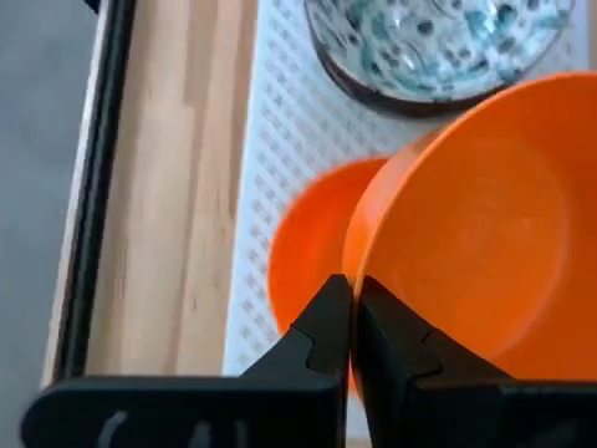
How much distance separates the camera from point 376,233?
0.096m

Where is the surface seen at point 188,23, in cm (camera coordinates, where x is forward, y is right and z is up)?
(43.5, -11.7, 21.4)

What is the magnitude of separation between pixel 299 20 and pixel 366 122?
84 millimetres

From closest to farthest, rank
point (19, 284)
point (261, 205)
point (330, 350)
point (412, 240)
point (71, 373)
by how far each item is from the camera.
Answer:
1. point (330, 350)
2. point (412, 240)
3. point (261, 205)
4. point (71, 373)
5. point (19, 284)

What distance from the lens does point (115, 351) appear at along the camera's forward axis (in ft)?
1.303

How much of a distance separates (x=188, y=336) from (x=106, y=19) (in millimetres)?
342

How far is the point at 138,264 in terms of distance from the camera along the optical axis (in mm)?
406

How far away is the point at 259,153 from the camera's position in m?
0.260

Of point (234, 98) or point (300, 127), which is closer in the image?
point (300, 127)

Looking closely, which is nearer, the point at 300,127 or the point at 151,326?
the point at 300,127

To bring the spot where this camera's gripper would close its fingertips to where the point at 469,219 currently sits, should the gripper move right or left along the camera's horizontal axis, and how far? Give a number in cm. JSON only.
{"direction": "right", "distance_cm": 4.5}

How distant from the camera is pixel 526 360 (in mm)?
146

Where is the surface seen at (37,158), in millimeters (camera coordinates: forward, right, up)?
(1434, -899, 226)

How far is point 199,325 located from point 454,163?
321 millimetres

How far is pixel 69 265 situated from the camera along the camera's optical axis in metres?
0.402

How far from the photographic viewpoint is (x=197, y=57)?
16.85 inches

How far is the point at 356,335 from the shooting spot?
0.297ft

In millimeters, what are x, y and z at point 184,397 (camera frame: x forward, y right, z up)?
(34, -10, -15)

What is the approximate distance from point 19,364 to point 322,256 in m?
1.527

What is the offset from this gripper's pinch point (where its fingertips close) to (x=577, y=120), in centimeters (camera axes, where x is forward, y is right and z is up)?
(1.0, 7.0, 5.2)

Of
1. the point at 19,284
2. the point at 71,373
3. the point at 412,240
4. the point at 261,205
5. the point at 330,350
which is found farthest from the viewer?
the point at 19,284

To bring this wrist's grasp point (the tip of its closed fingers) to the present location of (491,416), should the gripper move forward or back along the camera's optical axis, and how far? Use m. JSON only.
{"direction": "back", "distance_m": 0.069}

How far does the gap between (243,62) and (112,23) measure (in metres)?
0.149

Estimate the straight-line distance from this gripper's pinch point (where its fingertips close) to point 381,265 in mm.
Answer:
27

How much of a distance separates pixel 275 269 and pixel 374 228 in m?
0.116

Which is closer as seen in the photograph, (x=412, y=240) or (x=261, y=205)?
(x=412, y=240)

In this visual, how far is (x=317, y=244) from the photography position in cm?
22.4
